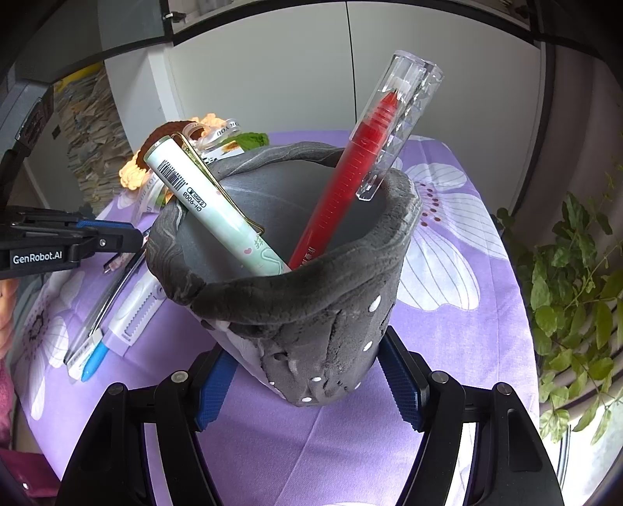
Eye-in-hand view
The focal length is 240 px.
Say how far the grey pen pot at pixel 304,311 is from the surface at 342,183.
~0.040 metres

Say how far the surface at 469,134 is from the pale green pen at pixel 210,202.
~0.687 metres

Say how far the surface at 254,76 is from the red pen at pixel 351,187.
~0.646 metres

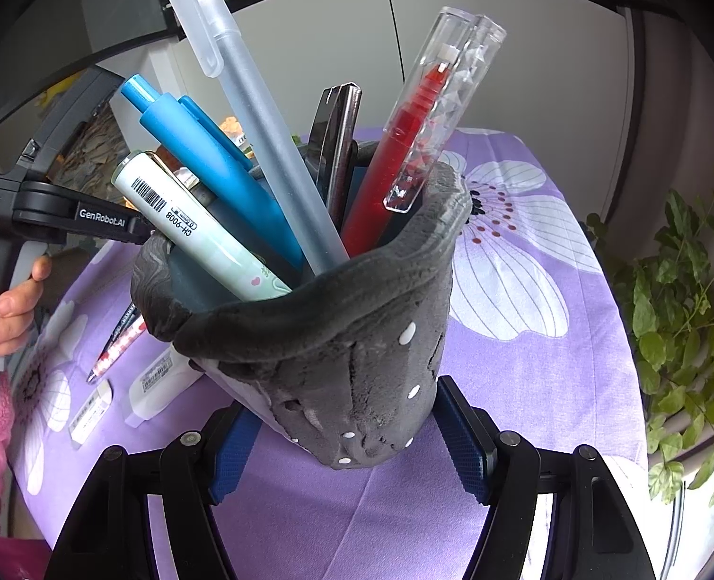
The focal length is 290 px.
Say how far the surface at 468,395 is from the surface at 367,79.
~0.605 metres

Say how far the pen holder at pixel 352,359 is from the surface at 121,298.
~0.281 metres

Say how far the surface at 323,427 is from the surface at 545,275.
~0.162 metres

